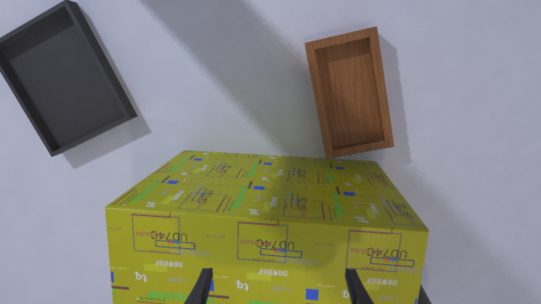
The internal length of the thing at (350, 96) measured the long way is 9.5 centimetres.
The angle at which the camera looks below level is 75°.
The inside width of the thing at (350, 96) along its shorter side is 4.9 centimetres.
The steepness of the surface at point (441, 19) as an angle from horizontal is 0°.
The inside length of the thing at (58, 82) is 11.4 centimetres.
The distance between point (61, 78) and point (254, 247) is 28.2 centimetres.
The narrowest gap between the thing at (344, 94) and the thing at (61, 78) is 18.2 centimetres.
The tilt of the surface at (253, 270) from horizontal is 0°.
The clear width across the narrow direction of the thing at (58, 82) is 9.1 centimetres.
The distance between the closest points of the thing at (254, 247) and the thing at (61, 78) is 5.9 centimetres.
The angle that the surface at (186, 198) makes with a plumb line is 0°.
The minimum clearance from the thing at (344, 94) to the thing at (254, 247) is 0.4 centimetres.
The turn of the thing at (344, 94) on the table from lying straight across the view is 78°.
